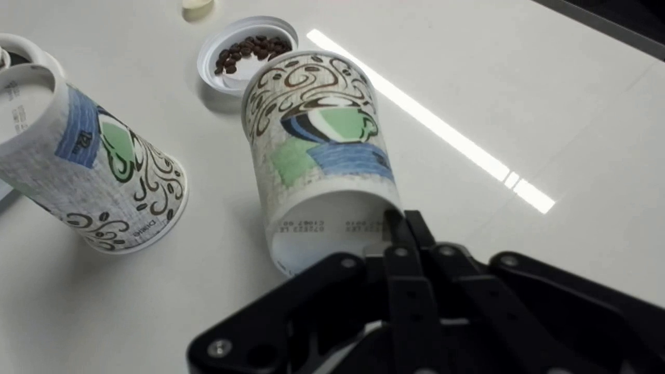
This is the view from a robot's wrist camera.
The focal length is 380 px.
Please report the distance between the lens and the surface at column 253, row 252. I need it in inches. 10.5 in.
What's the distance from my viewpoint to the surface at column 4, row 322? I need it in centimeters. 27.5 cm.
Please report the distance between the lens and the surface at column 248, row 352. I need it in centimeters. 8.5 cm.
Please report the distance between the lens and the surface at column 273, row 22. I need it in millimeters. 357 mm.
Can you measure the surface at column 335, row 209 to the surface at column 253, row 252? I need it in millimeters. 125 mm.
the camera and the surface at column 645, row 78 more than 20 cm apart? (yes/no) Yes.
